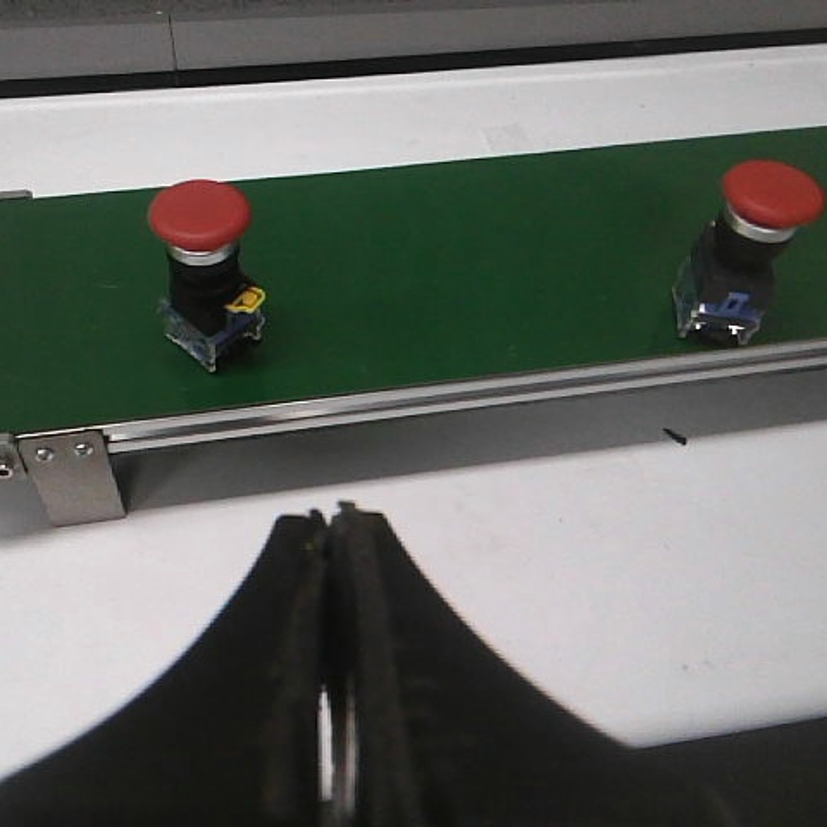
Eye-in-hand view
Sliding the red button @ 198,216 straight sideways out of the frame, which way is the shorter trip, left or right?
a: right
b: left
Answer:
b
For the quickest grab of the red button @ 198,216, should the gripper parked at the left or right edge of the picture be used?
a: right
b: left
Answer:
b
